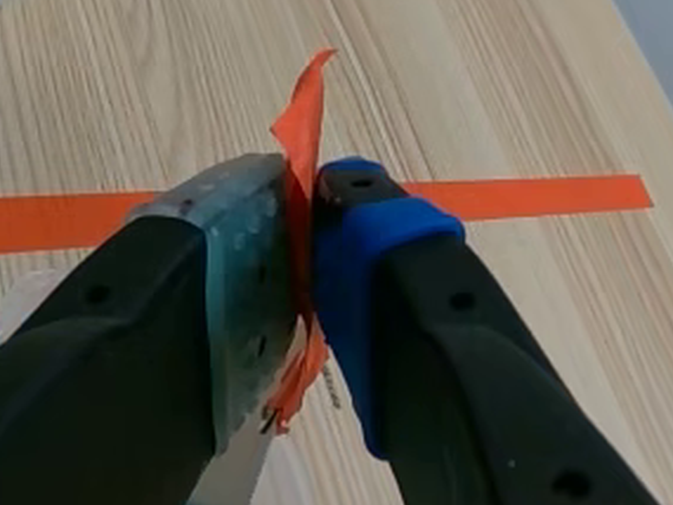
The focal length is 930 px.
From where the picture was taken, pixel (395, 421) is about 10.2 centimeters away.
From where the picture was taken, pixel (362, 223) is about 10.6 centimeters away.
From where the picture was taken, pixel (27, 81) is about 31.9 centimeters away.
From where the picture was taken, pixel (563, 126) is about 45.4 centimeters away.
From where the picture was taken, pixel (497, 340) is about 8.4 centimeters away.
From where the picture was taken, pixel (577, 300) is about 39.7 centimeters away.
